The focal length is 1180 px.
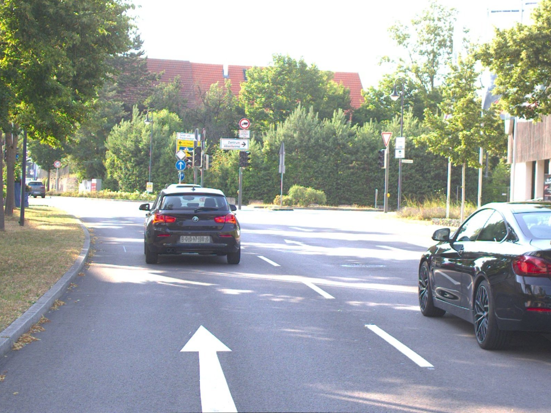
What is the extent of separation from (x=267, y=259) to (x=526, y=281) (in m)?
14.2

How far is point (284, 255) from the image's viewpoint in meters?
25.2

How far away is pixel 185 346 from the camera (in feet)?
36.1

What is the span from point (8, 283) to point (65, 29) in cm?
461

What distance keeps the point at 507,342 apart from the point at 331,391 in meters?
2.28

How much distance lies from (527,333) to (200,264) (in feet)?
39.5

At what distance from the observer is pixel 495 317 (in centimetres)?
1096

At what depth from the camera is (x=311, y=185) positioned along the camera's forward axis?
74.5 m

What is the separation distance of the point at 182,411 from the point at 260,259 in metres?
16.0

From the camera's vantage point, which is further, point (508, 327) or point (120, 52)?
point (120, 52)

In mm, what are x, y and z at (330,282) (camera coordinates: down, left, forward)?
(1191, -865, 18735)

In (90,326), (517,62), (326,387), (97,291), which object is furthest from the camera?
(517,62)

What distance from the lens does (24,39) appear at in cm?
1829

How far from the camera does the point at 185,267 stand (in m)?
21.0

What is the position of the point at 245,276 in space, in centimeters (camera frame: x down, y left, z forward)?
(115, 50, 1940)

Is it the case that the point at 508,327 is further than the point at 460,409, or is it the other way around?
the point at 508,327

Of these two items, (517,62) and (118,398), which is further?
(517,62)

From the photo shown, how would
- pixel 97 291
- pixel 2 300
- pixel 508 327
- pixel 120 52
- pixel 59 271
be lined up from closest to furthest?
pixel 508 327 → pixel 2 300 → pixel 97 291 → pixel 59 271 → pixel 120 52

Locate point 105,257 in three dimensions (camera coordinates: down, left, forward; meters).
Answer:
(1.02, 3.40, 23.61)

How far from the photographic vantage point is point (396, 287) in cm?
1804

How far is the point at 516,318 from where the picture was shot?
1031 cm

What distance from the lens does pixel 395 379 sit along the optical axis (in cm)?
946

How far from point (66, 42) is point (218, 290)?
4715mm
